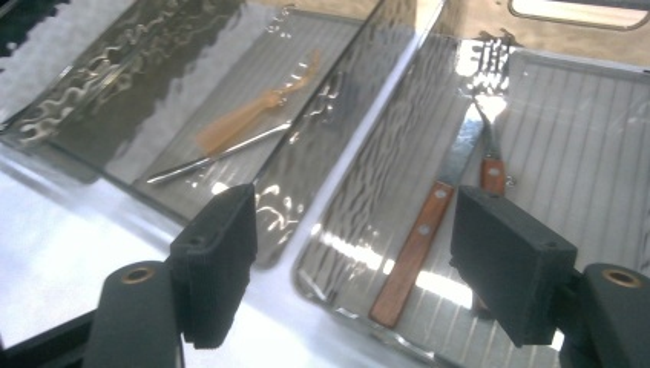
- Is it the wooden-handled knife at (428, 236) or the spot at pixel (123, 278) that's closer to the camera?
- The spot at pixel (123, 278)
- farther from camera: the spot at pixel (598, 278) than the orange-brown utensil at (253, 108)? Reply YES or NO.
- NO
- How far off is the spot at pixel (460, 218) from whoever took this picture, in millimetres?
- About 96 millimetres
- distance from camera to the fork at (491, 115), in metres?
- About 0.251 metres
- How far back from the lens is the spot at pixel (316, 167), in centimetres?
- About 22.6 centimetres
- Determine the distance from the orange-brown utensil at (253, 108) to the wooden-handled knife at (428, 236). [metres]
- About 0.173 metres
